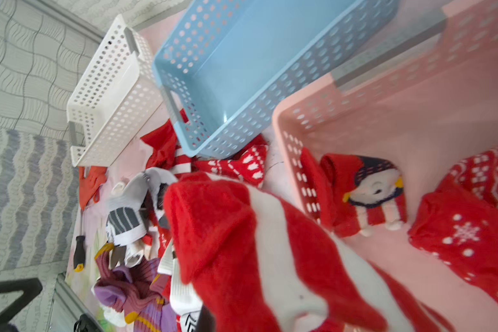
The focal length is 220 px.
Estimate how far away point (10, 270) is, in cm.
59.1
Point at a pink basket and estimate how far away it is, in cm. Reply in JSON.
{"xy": [429, 100], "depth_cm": 21.7}
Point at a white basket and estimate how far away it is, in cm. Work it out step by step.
Position in the image: (118, 116)
Opposite edges: (76, 166), (147, 44)
Size in pixels = sqrt((147 - 76)**2 + (166 - 44)**2) = 141 px
Real size ~ 31.3 cm
Distance = focal length * real size / size in pixels = 220 * 31.3 / 141 = 48.8 cm
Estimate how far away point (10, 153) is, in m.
0.571
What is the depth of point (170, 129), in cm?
42.5
